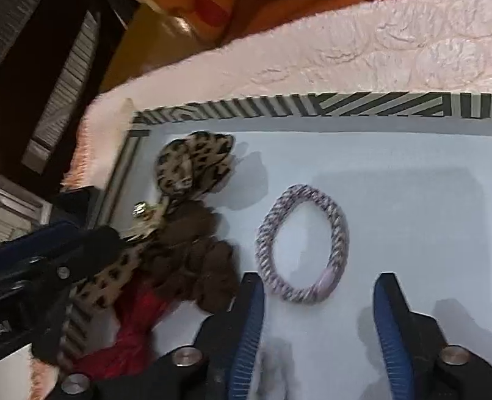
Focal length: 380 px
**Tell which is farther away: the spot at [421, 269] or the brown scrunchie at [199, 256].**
the brown scrunchie at [199, 256]

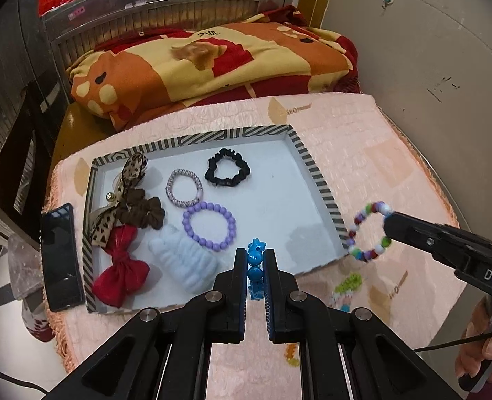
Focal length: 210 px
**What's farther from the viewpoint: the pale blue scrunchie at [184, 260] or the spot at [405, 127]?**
the spot at [405, 127]

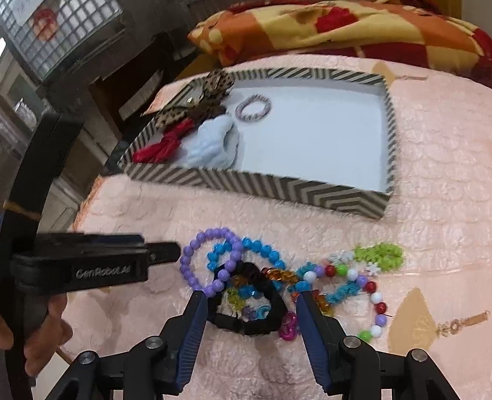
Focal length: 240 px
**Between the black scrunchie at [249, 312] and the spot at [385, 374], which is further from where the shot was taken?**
the black scrunchie at [249, 312]

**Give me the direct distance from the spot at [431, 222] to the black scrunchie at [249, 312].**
about 18.1 centimetres

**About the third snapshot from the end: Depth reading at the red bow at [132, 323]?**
about 22.0 centimetres

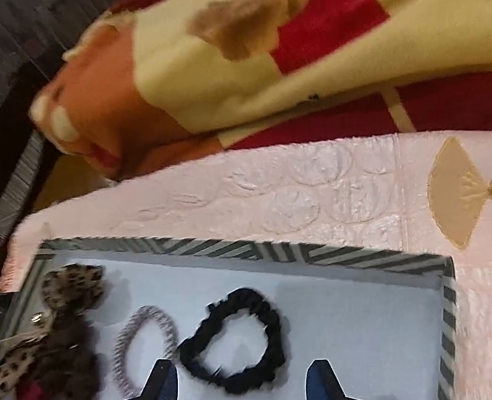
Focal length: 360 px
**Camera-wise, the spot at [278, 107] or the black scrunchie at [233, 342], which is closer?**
the black scrunchie at [233, 342]

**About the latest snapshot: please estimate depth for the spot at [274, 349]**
about 17.7 centimetres

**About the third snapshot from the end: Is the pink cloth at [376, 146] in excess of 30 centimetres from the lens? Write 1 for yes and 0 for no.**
1

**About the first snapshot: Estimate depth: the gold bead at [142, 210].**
about 23.9 centimetres

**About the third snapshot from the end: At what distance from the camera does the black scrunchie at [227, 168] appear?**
about 31.5 centimetres

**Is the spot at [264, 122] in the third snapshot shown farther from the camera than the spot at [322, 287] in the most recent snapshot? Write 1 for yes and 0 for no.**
1

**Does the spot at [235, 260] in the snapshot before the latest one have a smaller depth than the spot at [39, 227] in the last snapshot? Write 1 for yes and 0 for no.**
1

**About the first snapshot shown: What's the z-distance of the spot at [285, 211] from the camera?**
about 21.5 centimetres

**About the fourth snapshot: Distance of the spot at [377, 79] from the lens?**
about 21.6 centimetres

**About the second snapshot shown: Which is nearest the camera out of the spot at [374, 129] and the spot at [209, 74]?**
the spot at [209, 74]

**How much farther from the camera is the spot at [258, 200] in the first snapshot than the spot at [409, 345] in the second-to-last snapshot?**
11.4 centimetres

